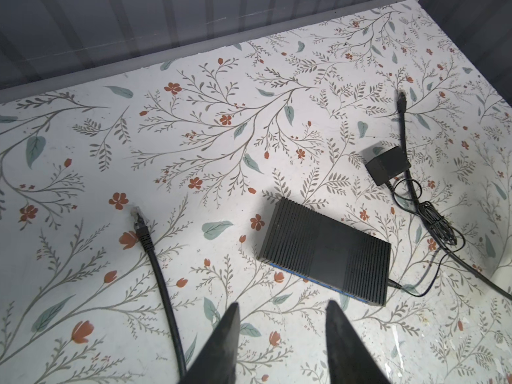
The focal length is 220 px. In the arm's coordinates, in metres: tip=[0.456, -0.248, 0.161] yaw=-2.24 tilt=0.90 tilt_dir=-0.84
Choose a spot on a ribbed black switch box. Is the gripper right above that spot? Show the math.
Ribbed black switch box: at (312, 246)
Spot straight below the gripper: (250, 302)
Error right in the picture ≈ 0.060 m
Error up in the picture ≈ 0.050 m
Picture right, in the arm's axes = (cos(yaw), sin(yaw)) = (cos(-2.24), sin(-2.24)) = (-0.620, -0.784)
Picture up, in the arm's axes = (-sin(yaw), cos(yaw)) = (0.784, -0.620)
Move = error right * picture right + error up * picture up = 0.060 * (-0.620, -0.784) + 0.050 * (0.784, -0.620) = (0.002, -0.078) m
Goal = tip + move = (0.456, -0.248) + (0.002, -0.078) = (0.458, -0.326) m
Distance to move = sqrt(0.002^2 + (-0.078)^2) = 0.078 m
Lined up (within 0.02 m)? 0.078 >= 0.02, so no
